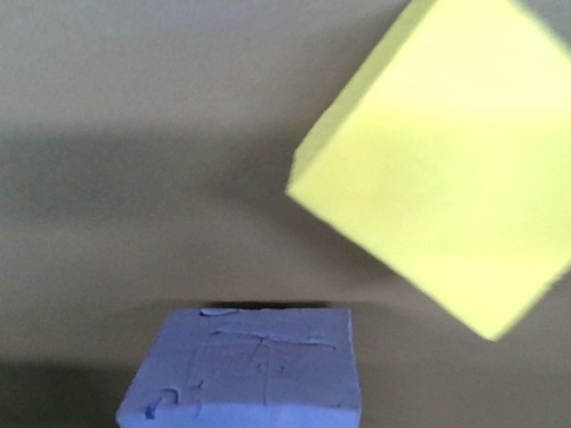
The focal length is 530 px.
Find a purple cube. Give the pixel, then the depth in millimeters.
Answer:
[241,398], 130 millimeters

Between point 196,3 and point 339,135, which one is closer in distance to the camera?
point 339,135

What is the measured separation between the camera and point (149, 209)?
18.7 cm

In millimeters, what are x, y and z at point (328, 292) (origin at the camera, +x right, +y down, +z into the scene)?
(15, 28, 190)

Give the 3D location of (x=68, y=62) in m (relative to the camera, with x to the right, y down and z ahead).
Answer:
(-0.070, -0.049, 0.176)

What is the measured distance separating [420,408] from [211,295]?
9.1cm

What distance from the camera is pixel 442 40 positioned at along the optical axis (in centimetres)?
11.1

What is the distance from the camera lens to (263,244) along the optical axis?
0.613 feet

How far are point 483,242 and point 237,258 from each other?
0.304 ft

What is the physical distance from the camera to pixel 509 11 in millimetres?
108

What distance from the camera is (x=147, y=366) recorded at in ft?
0.48

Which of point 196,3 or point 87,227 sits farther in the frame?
point 87,227

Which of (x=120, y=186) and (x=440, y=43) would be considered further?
(x=120, y=186)

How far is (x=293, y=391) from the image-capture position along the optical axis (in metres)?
0.13

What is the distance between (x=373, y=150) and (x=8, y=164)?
0.14 metres

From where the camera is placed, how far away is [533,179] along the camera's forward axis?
11.6 centimetres

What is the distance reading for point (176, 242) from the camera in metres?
0.19

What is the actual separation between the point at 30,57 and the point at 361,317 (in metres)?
0.14
